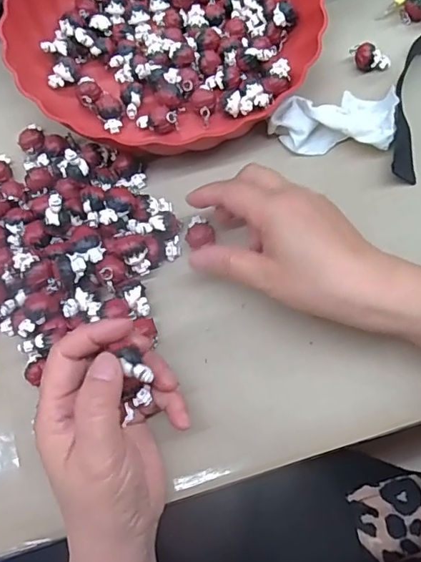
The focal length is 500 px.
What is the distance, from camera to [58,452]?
25.5 cm

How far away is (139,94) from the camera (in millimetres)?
397

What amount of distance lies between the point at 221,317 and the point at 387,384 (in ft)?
0.378

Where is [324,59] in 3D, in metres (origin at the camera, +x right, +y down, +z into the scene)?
(0.097, -0.189, 0.414)

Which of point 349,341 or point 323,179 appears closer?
point 349,341

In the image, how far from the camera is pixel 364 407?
316 millimetres

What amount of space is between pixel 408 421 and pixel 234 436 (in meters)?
0.110

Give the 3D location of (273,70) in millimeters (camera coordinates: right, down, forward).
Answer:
(50, -165, 382)

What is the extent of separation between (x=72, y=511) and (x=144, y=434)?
0.062 m

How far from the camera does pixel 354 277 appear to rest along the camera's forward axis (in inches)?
10.67

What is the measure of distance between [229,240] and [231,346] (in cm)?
7.8

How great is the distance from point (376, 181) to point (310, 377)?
0.154 metres

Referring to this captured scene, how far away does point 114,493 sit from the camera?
246 mm

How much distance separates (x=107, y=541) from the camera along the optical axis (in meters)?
0.253

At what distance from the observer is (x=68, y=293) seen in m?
0.334

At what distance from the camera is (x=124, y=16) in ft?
1.417

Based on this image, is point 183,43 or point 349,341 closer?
point 349,341

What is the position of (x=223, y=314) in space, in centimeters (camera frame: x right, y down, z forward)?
(0.9, 2.3, 34.1)

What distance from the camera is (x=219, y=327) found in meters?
0.338

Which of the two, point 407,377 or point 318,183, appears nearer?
point 407,377

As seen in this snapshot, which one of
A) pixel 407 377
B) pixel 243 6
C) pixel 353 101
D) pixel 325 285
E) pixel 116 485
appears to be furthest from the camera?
pixel 243 6

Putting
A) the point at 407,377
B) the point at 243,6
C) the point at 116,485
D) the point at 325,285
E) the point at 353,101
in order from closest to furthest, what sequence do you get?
the point at 116,485 < the point at 325,285 < the point at 407,377 < the point at 353,101 < the point at 243,6

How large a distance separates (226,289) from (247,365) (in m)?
0.054
